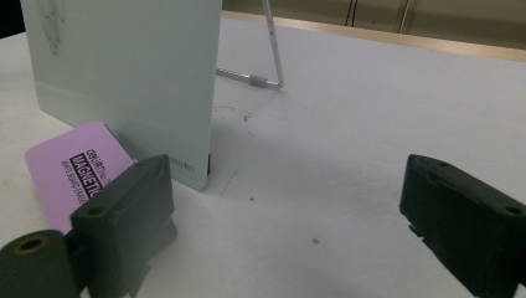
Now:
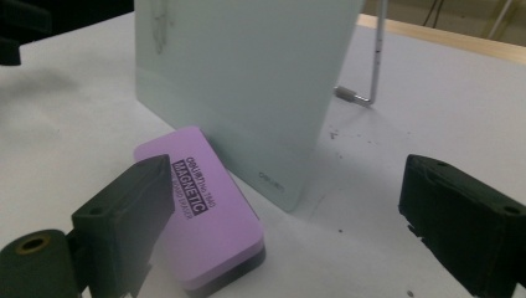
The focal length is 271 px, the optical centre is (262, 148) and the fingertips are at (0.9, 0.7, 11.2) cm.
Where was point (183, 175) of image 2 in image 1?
[82, 167]
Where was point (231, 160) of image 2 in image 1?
[137, 148]
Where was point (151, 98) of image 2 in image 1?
[53, 102]
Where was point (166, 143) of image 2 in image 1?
[64, 141]
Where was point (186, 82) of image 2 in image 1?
[86, 79]
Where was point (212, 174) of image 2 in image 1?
[114, 161]
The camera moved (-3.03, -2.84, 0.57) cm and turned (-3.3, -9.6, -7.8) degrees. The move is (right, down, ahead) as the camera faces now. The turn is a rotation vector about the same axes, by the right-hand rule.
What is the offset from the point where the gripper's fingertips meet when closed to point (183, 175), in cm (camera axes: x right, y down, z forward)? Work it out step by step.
In image 1: (82, 167)
Lens distortion: small
Corrected for the turn = (82, 167) rotated by (3.3, 9.6, 7.8) degrees = (141, 131)
Parallax in y = 131 − 175 = -44 px
Pixels from centre = 131 − 148 = -17 px
Depth = (focal length × move down − pixels from centre × move ahead) ÷ parallax = (271 × (-2.84) − (-17) × 0.57) ÷ (-44) = (-769.64 − (-9.69)) ÷ (-44) = -759.95 ÷ (-44) = 17.3 cm
Right of the camera = (x − centre x) × depth ÷ focal length = (183 − 262) × 17.3 ÷ 271 = -5.0 cm
Down from the camera = (y − centre y) × depth ÷ focal length = (175 − 148) × 17.3 ÷ 271 = 1.7 cm
From the fingertips = (right, down, depth) − fingertips = (-5.0, 1.7, 17.3) − (0.9, 0.7, 11.2) = (-5.9, 1.0, 6.1) cm
Would the fingertips close on that exact spot? no
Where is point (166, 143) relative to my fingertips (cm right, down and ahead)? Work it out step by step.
In image 1: (64, 141)
Lens distortion: small
Corrected for the turn = (64, 141) rotated by (3.3, 9.6, 7.8) degrees = (129, 105)
Parallax in y = 105 − 143 = -38 px
Pixels from centre = 105 − 148 = -43 px
Depth = (focal length × move down − pixels from centre × move ahead) ÷ parallax = (271 × (-2.84) − (-43) × 0.57) ÷ (-38) = (-769.64 − (-24.51)) ÷ (-38) = -745.13 ÷ (-38) = 19.6 cm
Right of the camera = (x − centre x) × depth ÷ focal length = (166 − 262) × 19.6 ÷ 271 = -6.9 cm
Down from the camera = (y − centre y) × depth ÷ focal length = (143 − 148) × 19.6 ÷ 271 = -0.4 cm
From the fingertips = (right, down, depth) − fingertips = (-6.9, -0.4, 19.6) − (0.9, 0.7, 11.2) = (-7.8, -1.1, 8.4) cm
Would the fingertips close on that exact spot? no
